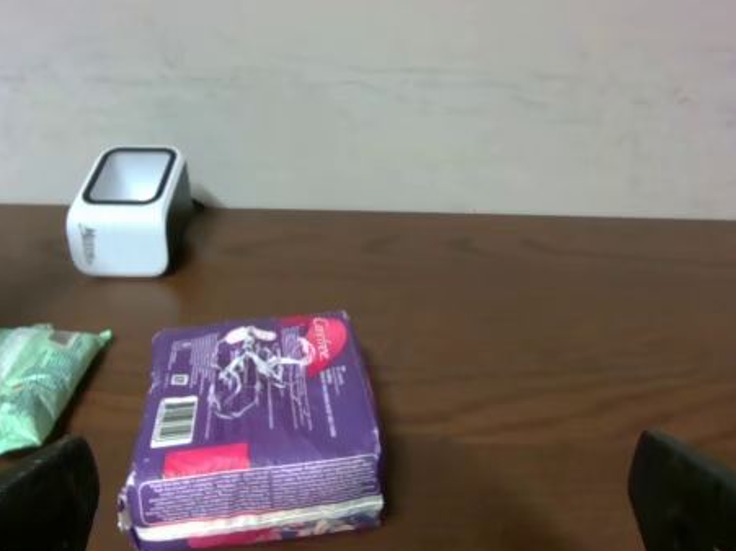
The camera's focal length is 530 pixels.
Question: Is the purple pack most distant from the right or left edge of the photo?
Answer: right

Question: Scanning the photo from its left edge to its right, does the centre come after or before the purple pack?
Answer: after

